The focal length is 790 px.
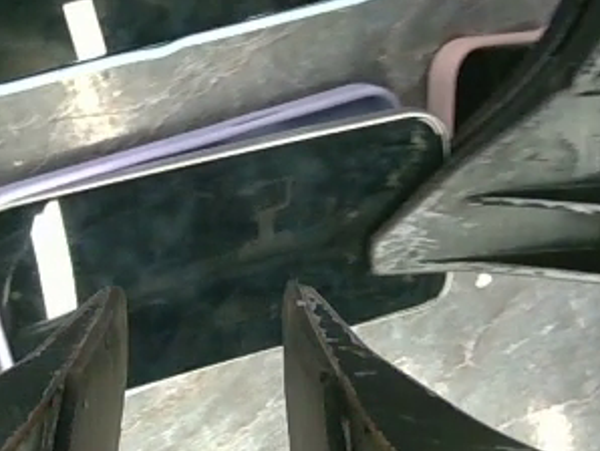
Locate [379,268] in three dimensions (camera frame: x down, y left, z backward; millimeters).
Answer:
(14, -25, -263)

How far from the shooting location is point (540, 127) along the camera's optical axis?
0.239 m

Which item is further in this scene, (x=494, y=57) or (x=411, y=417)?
(x=494, y=57)

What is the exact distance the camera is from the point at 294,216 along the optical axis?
0.839 feet

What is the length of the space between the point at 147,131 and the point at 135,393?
0.295 ft

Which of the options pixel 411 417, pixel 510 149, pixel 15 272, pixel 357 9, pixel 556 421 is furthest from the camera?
pixel 556 421

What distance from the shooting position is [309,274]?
26.7cm

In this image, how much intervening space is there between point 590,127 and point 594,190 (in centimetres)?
2.0

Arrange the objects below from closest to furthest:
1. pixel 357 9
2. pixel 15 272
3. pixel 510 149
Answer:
pixel 15 272
pixel 510 149
pixel 357 9

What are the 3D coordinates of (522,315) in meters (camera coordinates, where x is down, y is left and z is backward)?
(0.039, -0.096, -0.358)

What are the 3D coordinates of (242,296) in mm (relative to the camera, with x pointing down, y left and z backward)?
(23, 19, -260)

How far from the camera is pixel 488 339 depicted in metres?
0.350

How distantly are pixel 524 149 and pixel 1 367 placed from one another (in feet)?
0.556

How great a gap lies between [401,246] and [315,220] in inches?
1.14

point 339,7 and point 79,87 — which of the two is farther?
point 339,7

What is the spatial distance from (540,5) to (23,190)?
21.3 cm

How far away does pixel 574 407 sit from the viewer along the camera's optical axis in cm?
39.4

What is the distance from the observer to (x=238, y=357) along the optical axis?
269 mm

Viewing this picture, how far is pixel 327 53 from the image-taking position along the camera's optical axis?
0.895ft

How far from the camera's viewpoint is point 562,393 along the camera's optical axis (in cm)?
38.6

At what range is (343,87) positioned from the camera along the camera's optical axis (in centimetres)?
27.6

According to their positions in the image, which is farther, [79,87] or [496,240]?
[496,240]

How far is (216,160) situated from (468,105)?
104mm
